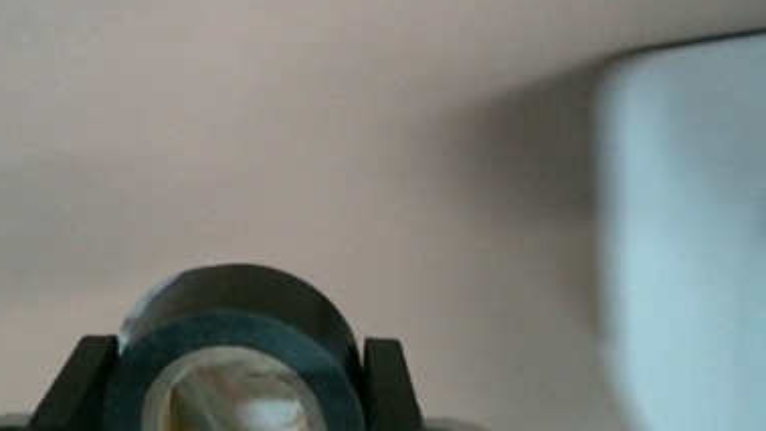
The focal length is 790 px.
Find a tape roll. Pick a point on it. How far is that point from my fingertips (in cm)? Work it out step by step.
Where the fingertips would meet: at (238, 412), depth ~ 16.4 cm
Tape roll: at (233, 405), depth ~ 14.9 cm
Ahead = object depth - fingertip depth = 14.9 - 16.4 = -1.5 cm
Right of the fingertips ~ 0.0 cm
Down from the fingertips ~ -0.7 cm
Straight-line distance = sqrt(ahead**2 + right**2 + down**2) = sqrt((-1.5)**2 + 0.0**2 + (-0.7)**2) = 1.7 cm
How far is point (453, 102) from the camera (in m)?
0.27
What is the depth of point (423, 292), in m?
0.29
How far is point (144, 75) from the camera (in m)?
0.27
